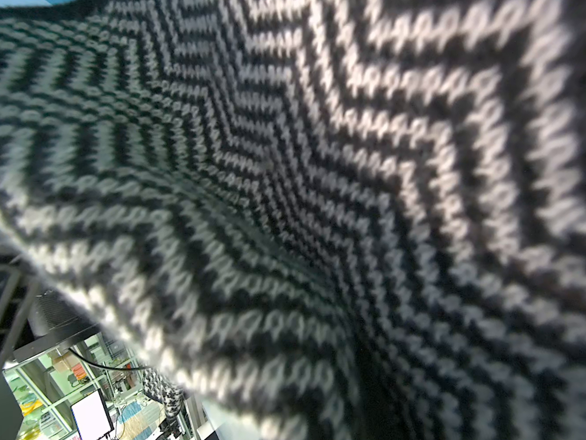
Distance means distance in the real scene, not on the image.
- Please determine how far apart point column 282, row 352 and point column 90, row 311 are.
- Around 4.3 centimetres.
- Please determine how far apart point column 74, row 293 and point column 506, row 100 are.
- Around 9.2 centimetres.
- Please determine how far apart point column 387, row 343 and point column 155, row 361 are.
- Around 5.6 centimetres.
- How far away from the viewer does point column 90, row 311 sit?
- The camera is 7.2 centimetres from point column 90, row 311.
